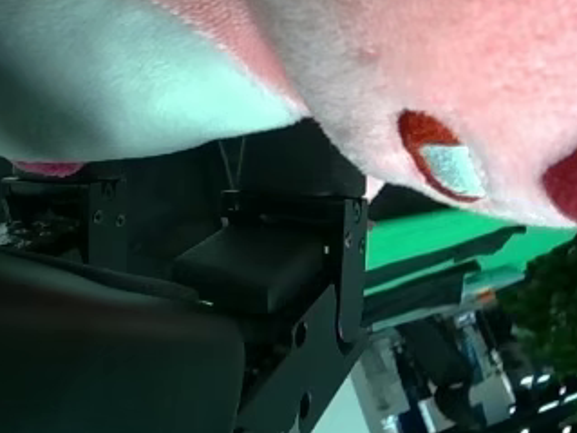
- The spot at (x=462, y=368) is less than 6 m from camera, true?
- Yes.
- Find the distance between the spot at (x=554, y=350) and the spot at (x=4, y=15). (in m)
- Approx. 3.59 m.
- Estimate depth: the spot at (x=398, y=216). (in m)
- Approx. 0.71 m.
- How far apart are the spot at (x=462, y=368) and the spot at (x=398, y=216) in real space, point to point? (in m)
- Approx. 2.15 m.
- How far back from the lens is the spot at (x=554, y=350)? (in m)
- Approx. 3.38 m.
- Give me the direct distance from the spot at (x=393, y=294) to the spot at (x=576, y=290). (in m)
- Approx. 2.37 m.
